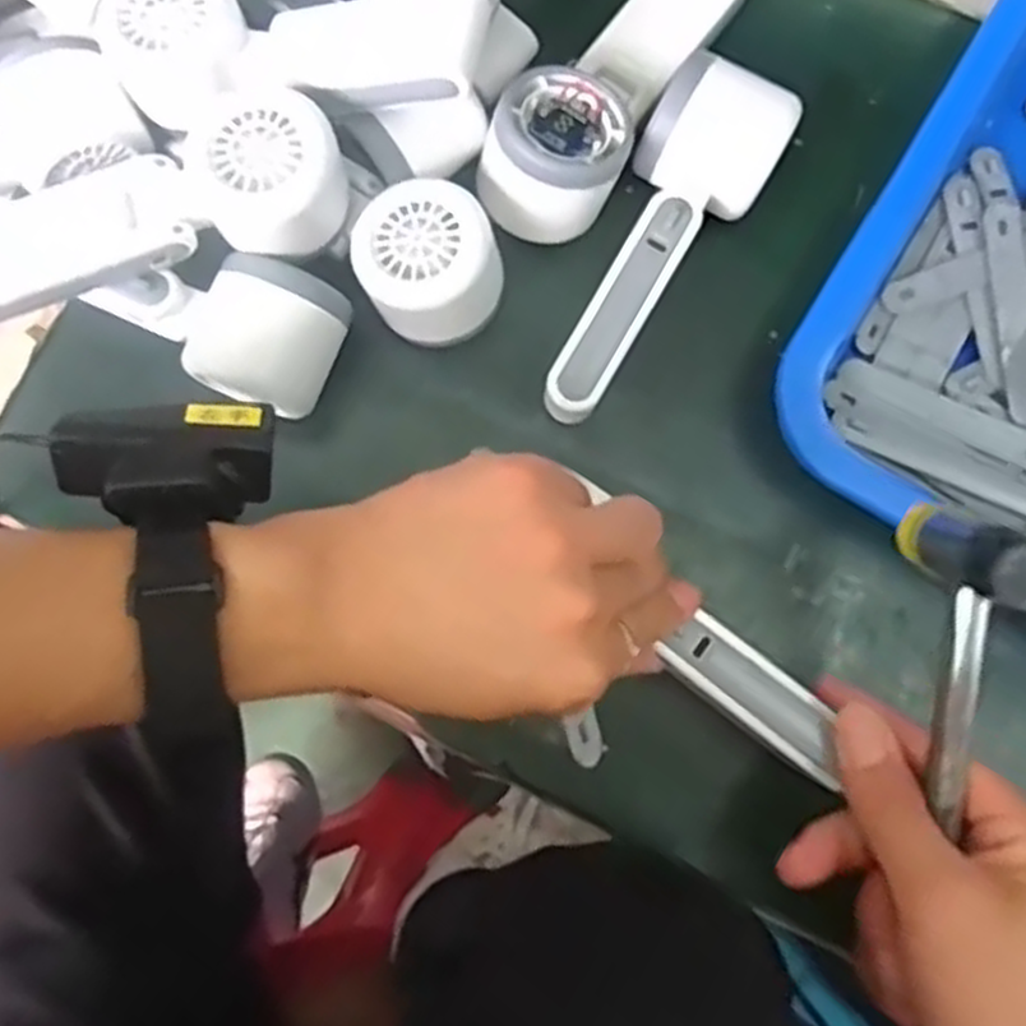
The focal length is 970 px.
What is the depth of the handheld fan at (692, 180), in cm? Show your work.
Edge pixels: (751, 72), (560, 424)
Physical span ≈ 16.9 cm
Apparent span = √((751 − 560)² + (424 − 72)²) = 400 px
Distance from the camera = focal length × physical span / apparent span = 970 × 16.9 / 400 = 41.0 cm
